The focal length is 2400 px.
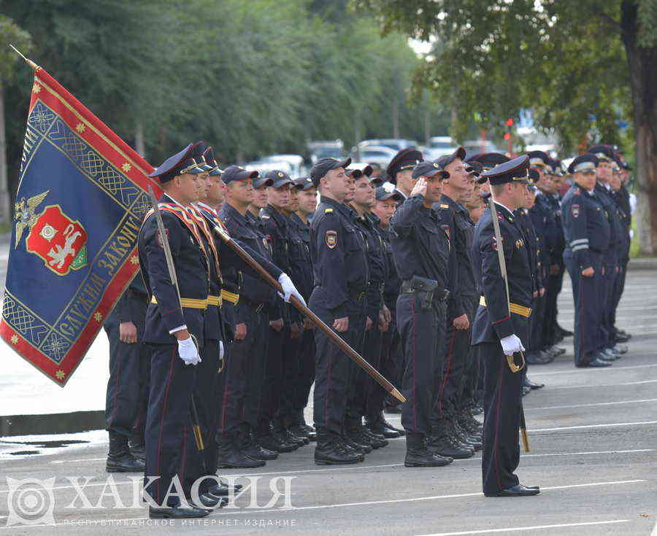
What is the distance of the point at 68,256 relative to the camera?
15391mm

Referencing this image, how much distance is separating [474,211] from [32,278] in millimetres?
6670

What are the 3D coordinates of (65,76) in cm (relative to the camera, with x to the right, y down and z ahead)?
(-794, -579, 7237)

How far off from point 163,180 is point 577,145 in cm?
3564

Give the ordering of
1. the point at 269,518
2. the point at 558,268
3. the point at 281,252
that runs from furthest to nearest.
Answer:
the point at 558,268
the point at 281,252
the point at 269,518

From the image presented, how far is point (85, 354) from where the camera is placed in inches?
611

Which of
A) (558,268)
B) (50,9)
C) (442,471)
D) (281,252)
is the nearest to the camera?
(442,471)

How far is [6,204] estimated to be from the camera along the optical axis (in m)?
76.7

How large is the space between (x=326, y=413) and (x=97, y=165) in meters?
2.72

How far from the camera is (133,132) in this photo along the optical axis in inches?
3125

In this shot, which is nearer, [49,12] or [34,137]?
[34,137]

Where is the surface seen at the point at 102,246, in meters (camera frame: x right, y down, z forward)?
(-1.47, -0.14, 15.60)

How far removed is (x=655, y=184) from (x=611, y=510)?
33.0 m

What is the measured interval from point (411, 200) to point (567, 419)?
4.05 meters

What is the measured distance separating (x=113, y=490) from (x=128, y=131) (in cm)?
6275

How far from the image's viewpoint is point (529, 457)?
17125mm

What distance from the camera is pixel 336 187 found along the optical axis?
17.5m

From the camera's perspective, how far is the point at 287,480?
52.9 feet

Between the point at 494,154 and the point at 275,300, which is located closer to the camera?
the point at 275,300

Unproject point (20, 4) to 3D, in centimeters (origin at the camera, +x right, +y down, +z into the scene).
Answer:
(-922, -790, 7187)

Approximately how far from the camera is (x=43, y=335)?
15.2m

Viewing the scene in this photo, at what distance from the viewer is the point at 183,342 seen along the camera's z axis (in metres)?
13.4

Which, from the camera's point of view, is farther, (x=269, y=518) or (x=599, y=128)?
(x=599, y=128)
